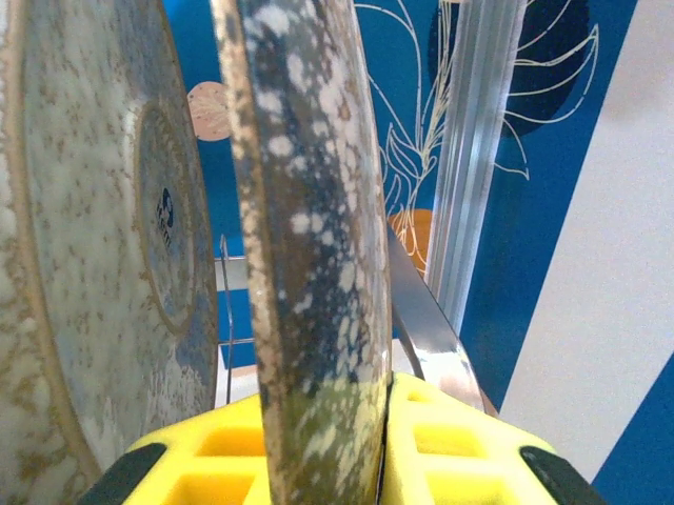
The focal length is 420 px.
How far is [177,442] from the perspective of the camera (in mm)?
64

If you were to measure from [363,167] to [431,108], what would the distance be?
0.36 m

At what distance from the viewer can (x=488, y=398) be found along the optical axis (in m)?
0.47

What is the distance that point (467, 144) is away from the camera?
39.7cm

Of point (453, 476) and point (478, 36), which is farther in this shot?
point (478, 36)

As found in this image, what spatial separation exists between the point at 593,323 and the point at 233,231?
0.32 meters

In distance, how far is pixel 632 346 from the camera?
27.8cm

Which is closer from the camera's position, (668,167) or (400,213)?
(668,167)

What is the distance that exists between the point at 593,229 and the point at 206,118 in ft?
1.04

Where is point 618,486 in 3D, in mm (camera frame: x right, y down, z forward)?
(211, 174, 305)

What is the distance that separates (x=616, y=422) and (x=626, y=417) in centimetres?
1.0

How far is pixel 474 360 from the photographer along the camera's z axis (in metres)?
0.49

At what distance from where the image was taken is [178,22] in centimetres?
31.1

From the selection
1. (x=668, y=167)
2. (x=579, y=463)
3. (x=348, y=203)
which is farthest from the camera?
(x=579, y=463)

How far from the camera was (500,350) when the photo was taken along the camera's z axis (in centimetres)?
43.4

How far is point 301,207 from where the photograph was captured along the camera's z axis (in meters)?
0.05

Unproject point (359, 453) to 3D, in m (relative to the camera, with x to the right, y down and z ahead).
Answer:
(0.004, 0.030, 0.061)
